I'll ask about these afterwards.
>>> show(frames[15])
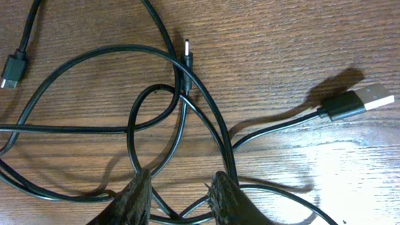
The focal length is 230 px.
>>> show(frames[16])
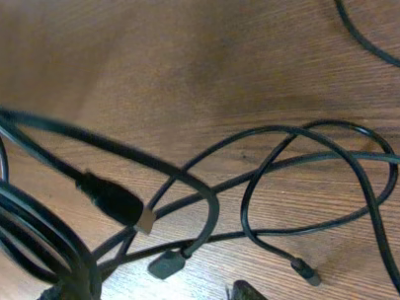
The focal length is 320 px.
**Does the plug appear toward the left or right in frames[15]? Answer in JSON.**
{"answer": "left"}

